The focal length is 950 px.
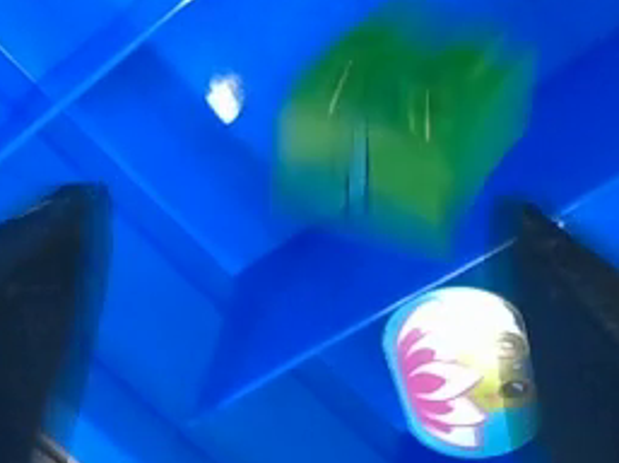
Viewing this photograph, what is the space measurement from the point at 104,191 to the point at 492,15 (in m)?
0.12

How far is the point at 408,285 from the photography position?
0.22m

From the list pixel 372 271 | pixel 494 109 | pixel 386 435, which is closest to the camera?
pixel 494 109

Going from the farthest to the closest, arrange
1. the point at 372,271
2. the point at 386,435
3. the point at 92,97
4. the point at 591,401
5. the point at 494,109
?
the point at 386,435 > the point at 92,97 > the point at 372,271 > the point at 494,109 > the point at 591,401

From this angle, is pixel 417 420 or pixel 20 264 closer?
pixel 20 264

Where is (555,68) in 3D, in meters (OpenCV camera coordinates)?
(0.063, -0.042, 0.238)

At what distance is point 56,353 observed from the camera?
0.13m

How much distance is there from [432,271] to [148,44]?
9.7 centimetres

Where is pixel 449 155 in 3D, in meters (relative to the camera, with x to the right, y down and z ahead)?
(0.030, -0.017, 0.203)

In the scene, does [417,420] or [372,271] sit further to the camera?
[417,420]

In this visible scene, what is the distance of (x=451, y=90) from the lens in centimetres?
20.6

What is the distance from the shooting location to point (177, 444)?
0.782 ft

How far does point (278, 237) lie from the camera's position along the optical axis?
11.11 inches

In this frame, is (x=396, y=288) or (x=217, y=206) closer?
(x=396, y=288)

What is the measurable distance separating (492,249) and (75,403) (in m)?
0.10

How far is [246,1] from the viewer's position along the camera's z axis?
238 millimetres

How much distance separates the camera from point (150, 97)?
10.20 inches

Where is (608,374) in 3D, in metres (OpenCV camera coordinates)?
(0.028, 0.013, 0.089)

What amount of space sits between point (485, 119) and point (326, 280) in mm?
65

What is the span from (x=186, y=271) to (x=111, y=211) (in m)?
0.03

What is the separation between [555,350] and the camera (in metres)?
0.11

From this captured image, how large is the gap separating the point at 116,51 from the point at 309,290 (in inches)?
3.46

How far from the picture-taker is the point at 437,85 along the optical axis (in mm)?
206
